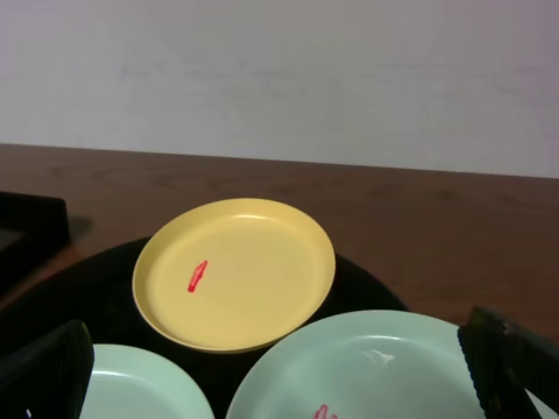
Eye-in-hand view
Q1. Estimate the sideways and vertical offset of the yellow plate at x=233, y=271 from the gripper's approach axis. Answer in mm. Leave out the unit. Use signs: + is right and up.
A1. (-33, -134)

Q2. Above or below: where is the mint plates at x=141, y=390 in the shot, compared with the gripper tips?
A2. Below.

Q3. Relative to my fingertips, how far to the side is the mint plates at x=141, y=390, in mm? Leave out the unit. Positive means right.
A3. -89

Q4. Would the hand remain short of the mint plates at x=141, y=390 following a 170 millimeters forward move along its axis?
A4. No.

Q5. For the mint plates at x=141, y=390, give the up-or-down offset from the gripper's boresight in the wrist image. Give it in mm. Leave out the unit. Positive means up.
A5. -155

